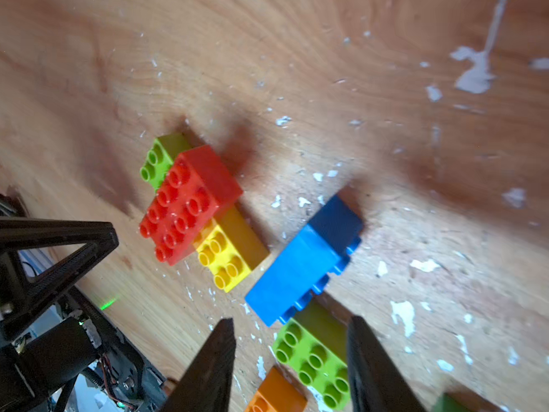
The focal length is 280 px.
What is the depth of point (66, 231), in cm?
20.6
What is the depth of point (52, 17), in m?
0.233
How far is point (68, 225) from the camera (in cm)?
21.1
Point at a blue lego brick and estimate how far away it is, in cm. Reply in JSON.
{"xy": [321, 248], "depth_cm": 11.5}
